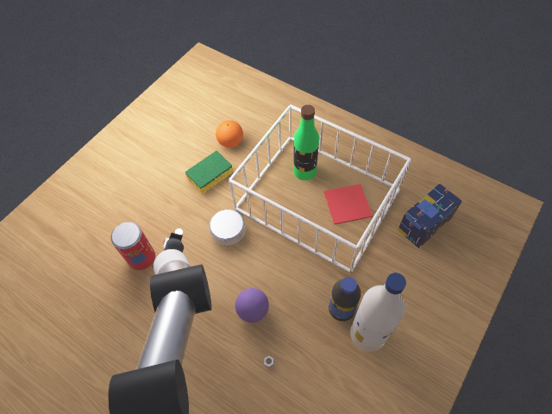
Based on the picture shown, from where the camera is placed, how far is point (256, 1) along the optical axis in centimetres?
257.5

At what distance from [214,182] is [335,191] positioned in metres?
0.31

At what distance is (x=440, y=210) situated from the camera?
102.3 cm

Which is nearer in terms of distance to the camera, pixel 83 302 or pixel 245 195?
pixel 83 302

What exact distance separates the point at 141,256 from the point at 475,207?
0.81 metres

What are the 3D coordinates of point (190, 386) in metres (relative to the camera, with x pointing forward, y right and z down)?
(0.923, -0.175, 0.366)

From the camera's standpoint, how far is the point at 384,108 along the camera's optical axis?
7.014 ft

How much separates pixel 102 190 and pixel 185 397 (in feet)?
2.35

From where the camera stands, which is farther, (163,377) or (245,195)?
(245,195)

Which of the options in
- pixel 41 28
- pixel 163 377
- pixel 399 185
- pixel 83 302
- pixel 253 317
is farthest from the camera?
pixel 41 28

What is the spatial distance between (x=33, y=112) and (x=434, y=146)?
1.89 meters

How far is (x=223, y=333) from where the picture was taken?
977mm

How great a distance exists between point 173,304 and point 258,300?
0.28 meters

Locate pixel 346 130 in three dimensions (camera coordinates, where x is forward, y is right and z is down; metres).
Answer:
(1.084, 0.168, -0.182)

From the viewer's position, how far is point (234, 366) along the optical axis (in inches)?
37.03

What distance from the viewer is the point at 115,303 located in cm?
101.8

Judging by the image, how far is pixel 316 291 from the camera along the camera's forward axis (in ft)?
3.34

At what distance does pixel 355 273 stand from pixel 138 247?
0.49 meters

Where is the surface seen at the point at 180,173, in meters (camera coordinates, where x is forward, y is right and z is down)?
(1.195, -0.251, -0.087)

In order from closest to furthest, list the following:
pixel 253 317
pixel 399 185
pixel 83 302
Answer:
pixel 253 317 → pixel 83 302 → pixel 399 185

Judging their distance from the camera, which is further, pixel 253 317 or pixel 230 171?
pixel 230 171

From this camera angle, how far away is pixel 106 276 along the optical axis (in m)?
1.05

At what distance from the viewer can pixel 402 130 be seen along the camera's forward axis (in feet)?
6.78
